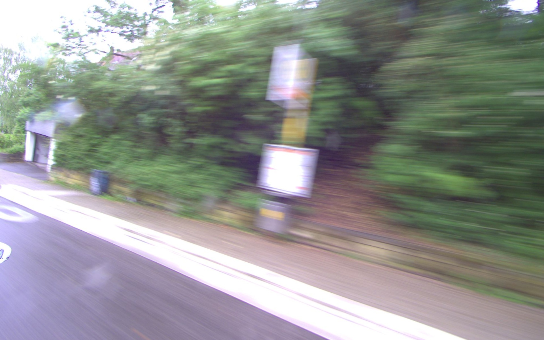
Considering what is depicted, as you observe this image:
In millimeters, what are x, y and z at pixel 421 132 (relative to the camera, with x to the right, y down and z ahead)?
(3021, -883, 5697)

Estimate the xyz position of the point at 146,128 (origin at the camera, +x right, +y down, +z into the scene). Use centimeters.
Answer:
(-376, -141, 827)

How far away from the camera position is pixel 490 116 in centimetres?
425

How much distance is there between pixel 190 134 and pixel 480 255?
26.5 feet

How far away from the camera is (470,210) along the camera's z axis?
201 inches

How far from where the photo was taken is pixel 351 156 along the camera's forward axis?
24.8 ft

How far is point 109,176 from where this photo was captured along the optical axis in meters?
8.92

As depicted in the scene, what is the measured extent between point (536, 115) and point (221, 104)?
210 inches

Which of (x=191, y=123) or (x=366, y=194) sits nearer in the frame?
(x=366, y=194)

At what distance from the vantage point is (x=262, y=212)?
606 centimetres

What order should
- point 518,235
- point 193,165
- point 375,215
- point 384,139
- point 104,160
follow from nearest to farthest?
point 518,235
point 375,215
point 193,165
point 384,139
point 104,160

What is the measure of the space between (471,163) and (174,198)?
21.8 ft

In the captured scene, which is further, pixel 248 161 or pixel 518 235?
pixel 248 161

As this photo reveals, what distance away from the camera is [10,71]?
3946 cm

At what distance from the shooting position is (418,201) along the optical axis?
15.7 ft

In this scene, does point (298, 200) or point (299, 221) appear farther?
point (298, 200)

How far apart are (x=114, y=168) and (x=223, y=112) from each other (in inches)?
180

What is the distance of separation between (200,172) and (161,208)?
1430 mm

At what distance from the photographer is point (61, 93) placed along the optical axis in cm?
1012

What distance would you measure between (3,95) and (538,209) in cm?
5450

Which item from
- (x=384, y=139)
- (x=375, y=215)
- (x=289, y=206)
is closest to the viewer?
(x=375, y=215)

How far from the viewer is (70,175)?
10.7 m

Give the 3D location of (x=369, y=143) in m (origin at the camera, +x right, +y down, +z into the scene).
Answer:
(2.85, -0.97, 8.26)
